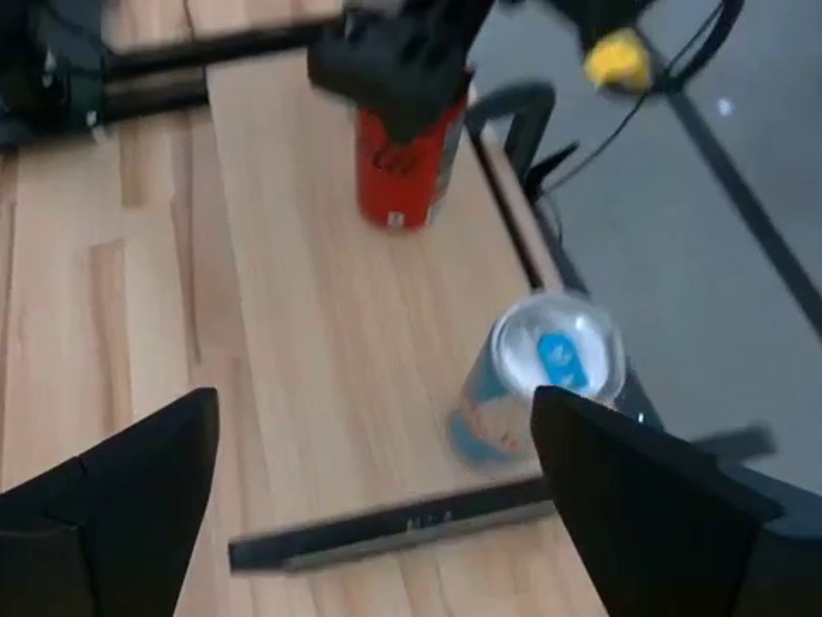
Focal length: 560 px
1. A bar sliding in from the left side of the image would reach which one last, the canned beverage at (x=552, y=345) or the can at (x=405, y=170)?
the canned beverage
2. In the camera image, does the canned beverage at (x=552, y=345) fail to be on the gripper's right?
no
